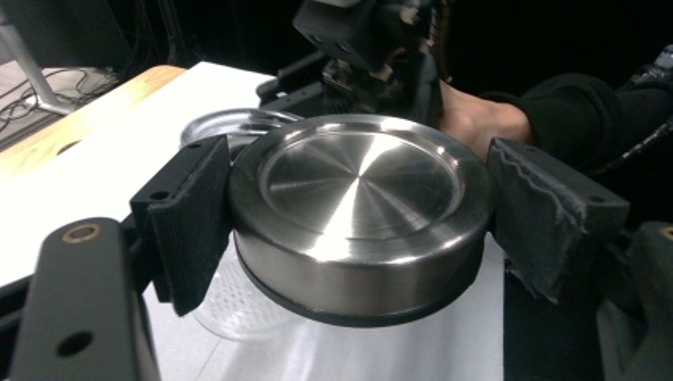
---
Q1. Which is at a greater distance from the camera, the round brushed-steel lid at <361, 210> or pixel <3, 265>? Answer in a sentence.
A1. As for the round brushed-steel lid at <361, 210> and pixel <3, 265>, the farther away is pixel <3, 265>.

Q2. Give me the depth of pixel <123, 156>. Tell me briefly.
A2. The camera sees pixel <123, 156> at a depth of 16.1 in.

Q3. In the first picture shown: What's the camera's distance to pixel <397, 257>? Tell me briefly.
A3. The camera is separated from pixel <397, 257> by 3.1 in.

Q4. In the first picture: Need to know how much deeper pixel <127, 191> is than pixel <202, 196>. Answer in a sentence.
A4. Along the optical axis, pixel <127, 191> lies beyond pixel <202, 196> by 11.1 in.

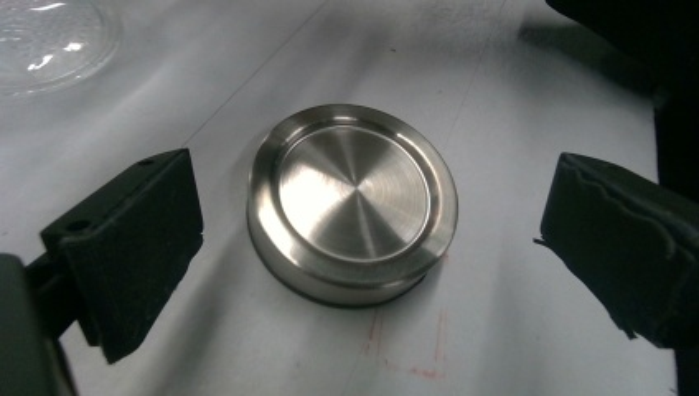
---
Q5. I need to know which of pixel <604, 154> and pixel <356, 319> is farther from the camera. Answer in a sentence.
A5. Between pixel <604, 154> and pixel <356, 319>, the object deeper in the scene is pixel <604, 154>.

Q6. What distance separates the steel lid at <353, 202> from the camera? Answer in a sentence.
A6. From the look of it, the steel lid at <353, 202> is 4.6 in from the camera.

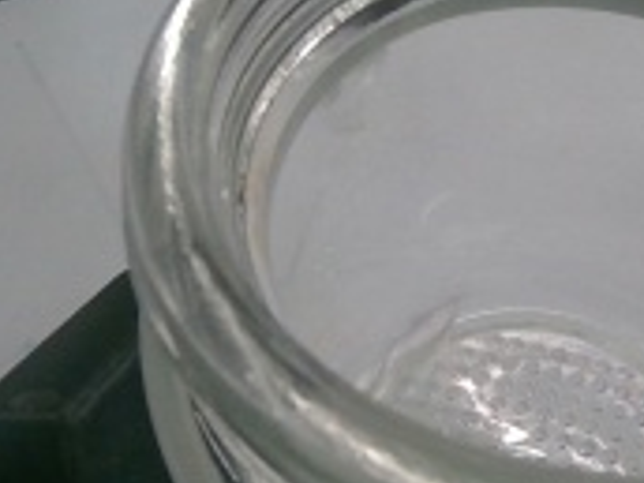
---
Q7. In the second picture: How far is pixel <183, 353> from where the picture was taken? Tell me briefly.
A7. Measured from the camera, pixel <183, 353> is 4.0 in away.

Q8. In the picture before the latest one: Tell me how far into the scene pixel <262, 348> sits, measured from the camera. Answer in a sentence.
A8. Seen from the camera, pixel <262, 348> lies at a depth of 4.2 in.

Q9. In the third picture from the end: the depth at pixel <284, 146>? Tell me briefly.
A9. Measured from the camera, pixel <284, 146> is 4.8 in away.

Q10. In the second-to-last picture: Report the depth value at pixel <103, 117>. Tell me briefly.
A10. The distance from the camera to pixel <103, 117> is 5.3 in.

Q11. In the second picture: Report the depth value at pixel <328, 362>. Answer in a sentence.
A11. From where the picture was taken, pixel <328, 362> is about 4.3 in away.

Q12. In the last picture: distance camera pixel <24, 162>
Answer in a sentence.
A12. From the look of it, pixel <24, 162> is 13.9 in from the camera.

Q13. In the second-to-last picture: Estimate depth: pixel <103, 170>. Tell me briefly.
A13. Pixel <103, 170> sits 4.9 in from the camera.

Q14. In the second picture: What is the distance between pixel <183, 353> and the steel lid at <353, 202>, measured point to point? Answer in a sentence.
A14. The actual distance between pixel <183, 353> and the steel lid at <353, 202> is close to 2.6 in.

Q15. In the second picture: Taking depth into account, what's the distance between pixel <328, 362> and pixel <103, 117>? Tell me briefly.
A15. Going straight from pixel <328, 362> to pixel <103, 117> covers 4.8 in.

